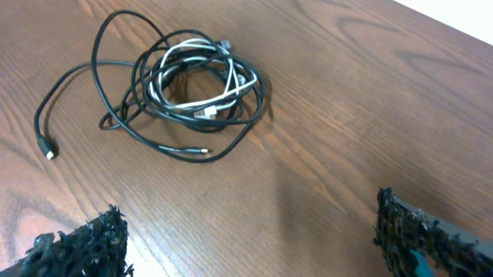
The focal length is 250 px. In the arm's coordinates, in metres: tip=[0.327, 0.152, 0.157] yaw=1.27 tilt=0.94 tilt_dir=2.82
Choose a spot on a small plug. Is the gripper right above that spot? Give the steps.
Small plug: pixel (43, 143)
Where the gripper would land: (239, 257)
Error right in the picture ≈ -0.226 m
Error up in the picture ≈ 0.113 m
Picture right, in the arm's axes = (cos(yaw), sin(yaw)) = (cos(1.27), sin(1.27)) = (0.296, 0.955)
Picture up, in the arm's axes = (-sin(yaw), cos(yaw)) = (-0.955, 0.296)
Move = error right × picture right + error up × picture up = -0.226 × (0.296, 0.955) + 0.113 × (-0.955, 0.296) = (-0.175, -0.182) m
Target = tip + move = (0.327, 0.152) + (-0.175, -0.182) = (0.152, -0.030) m
Distance to move = √((-0.175)² + (-0.182)²) = 0.252 m
Lined up (within 0.02 m)? 0.252 ≥ 0.02, so no
